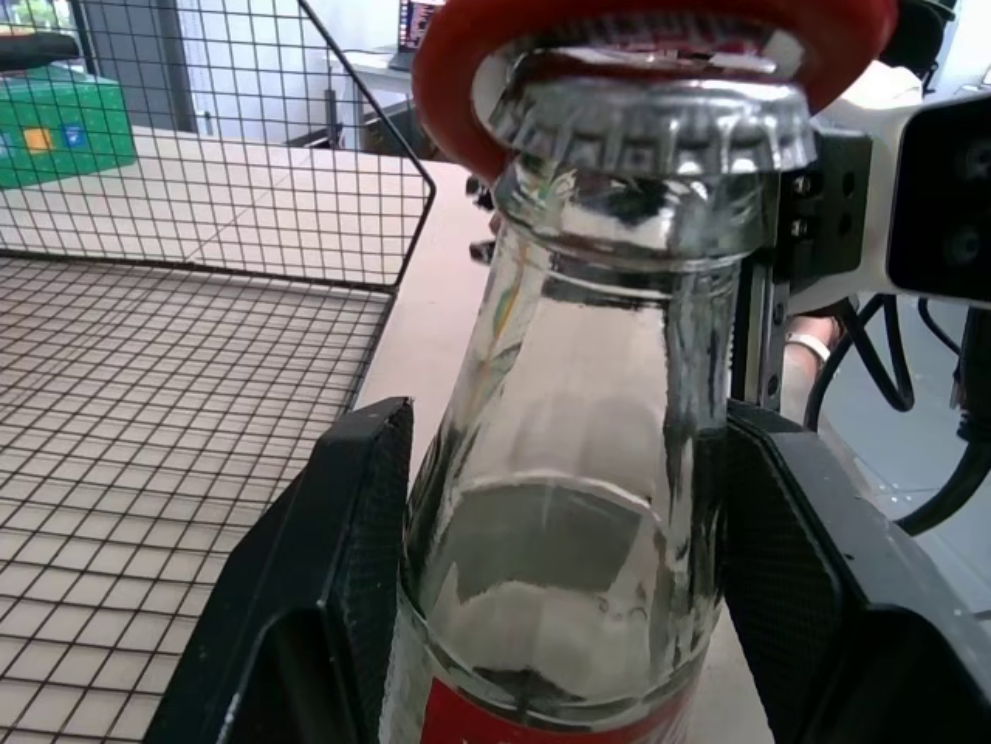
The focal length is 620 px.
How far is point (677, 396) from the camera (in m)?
0.077
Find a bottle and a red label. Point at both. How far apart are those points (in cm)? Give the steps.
Bottle: at (630, 259), depth ≈ 7.2 cm
Red label: at (452, 721), depth ≈ 8.3 cm
Gap across the image ≈ 6.5 cm
Depth gap = 8.3 - 7.2 = 1.1 cm
Distance = sqrt(gap across the image^2 + depth gap^2) = sqrt(6.5^2 + 1.1^2) = 6.6 cm
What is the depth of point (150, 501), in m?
0.237
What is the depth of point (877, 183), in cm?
15.1
